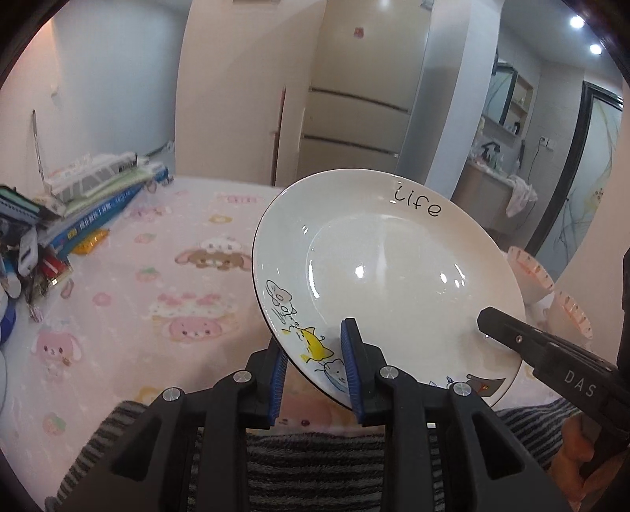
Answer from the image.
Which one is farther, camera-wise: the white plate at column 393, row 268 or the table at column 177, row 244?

The table, by depth.

